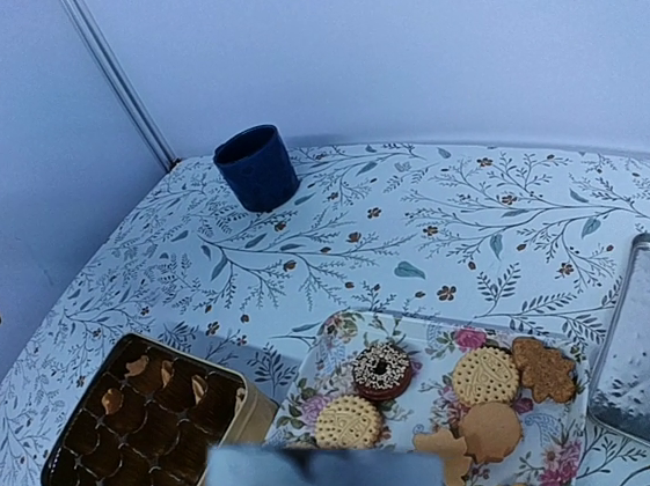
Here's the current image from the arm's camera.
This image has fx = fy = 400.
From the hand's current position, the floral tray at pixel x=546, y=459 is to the right.
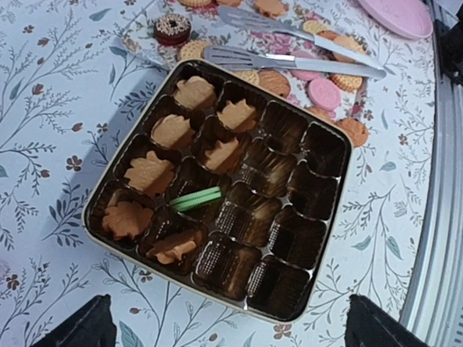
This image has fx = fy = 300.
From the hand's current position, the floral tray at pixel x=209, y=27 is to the left.
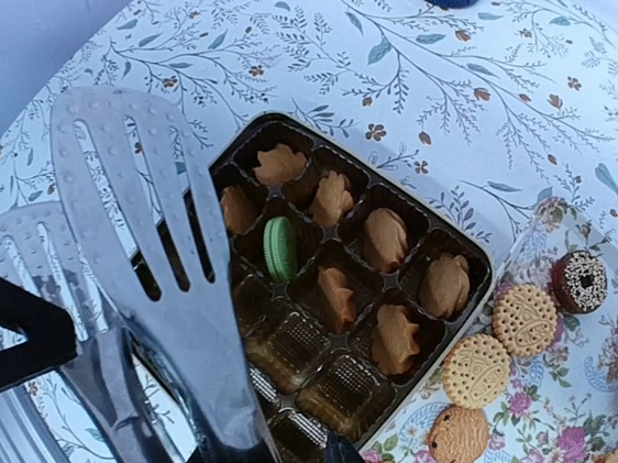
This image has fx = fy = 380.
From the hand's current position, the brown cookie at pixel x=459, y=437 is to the right.
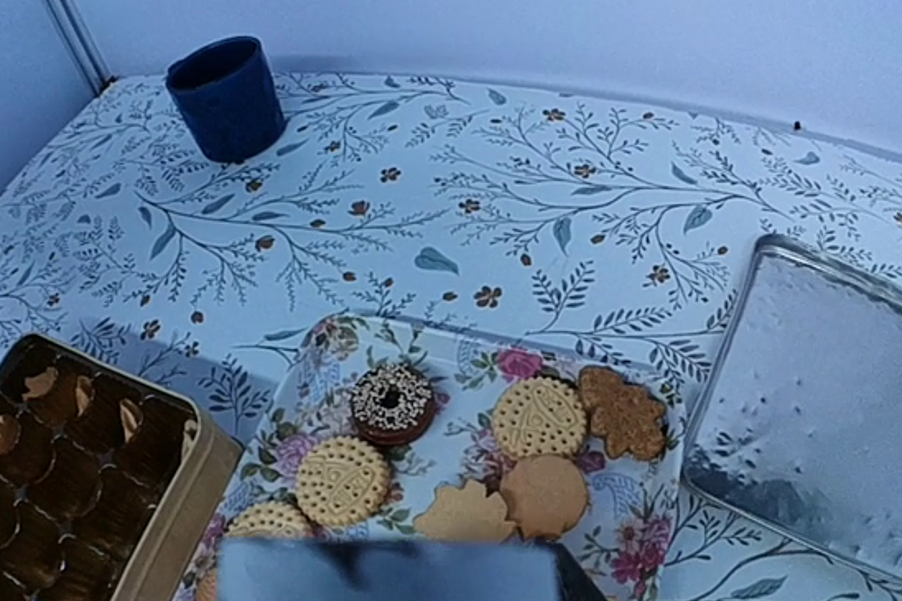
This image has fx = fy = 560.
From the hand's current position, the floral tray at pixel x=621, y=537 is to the right.
